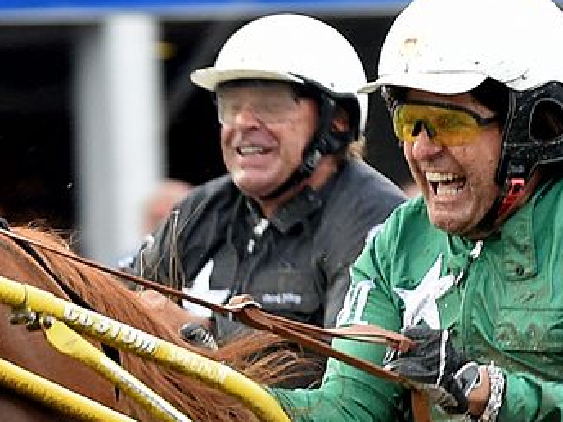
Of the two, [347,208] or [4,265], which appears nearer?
[4,265]

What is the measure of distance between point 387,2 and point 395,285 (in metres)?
8.64

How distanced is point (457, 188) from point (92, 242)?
9552mm

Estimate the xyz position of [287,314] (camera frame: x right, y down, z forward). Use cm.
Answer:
(1, 25, 1032)

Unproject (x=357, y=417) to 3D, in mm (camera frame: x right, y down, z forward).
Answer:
(151, 411, 8378)

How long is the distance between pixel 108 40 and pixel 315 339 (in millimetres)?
9696

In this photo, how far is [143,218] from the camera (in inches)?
674

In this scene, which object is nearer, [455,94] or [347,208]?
[455,94]

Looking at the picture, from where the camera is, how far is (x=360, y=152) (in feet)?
36.4

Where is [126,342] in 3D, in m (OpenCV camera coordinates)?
(-0.26, 0.22, 7.20)

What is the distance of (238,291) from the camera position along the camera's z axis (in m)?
10.6

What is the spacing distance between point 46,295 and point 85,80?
11.1 metres

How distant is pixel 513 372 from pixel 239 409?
1.85ft

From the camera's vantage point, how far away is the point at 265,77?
1061 centimetres

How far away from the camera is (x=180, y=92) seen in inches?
724

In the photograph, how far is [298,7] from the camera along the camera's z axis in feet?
56.5

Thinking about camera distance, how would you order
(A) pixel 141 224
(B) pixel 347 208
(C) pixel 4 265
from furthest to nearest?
1. (A) pixel 141 224
2. (B) pixel 347 208
3. (C) pixel 4 265

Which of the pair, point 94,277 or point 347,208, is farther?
point 347,208

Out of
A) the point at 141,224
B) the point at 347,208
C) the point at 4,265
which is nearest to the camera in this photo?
the point at 4,265

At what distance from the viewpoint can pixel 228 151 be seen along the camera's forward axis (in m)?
10.8

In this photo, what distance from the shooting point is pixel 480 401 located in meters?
7.26

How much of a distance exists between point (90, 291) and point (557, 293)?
0.88 metres

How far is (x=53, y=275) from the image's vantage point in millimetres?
7717
